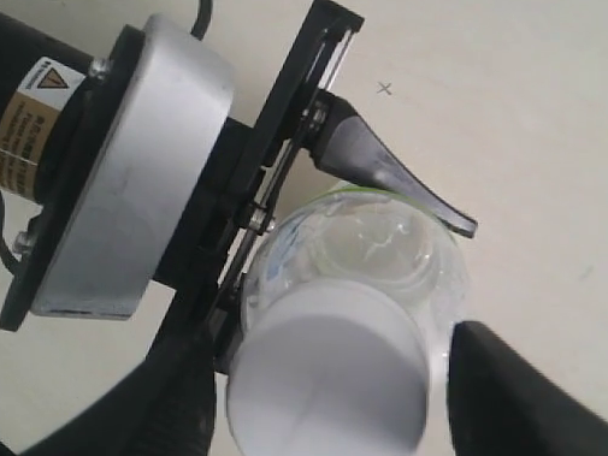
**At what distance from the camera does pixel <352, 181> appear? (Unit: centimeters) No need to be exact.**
21 cm

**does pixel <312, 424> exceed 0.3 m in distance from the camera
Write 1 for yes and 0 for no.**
0

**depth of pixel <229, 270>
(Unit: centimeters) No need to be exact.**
23 cm

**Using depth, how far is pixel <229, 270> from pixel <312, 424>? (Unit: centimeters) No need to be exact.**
12 cm

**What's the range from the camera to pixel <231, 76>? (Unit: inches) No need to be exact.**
6 in

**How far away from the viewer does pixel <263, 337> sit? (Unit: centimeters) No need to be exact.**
12 cm

